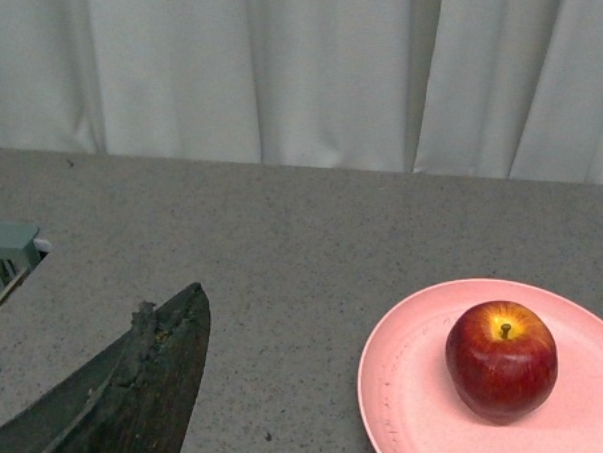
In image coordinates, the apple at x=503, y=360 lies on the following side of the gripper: right.
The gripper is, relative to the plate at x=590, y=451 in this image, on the left.
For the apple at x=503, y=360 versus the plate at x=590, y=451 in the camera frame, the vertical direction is up.
